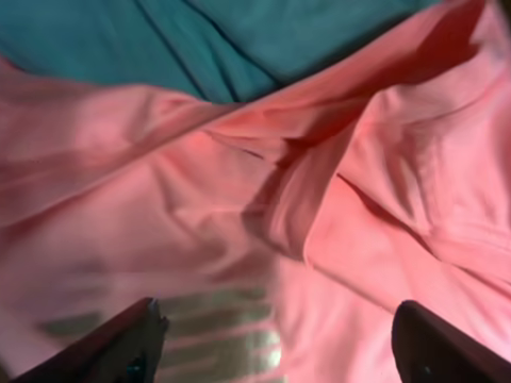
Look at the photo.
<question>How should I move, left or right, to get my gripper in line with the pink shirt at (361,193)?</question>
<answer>right</answer>
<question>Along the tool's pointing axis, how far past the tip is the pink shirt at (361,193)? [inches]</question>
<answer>2.2 in</answer>
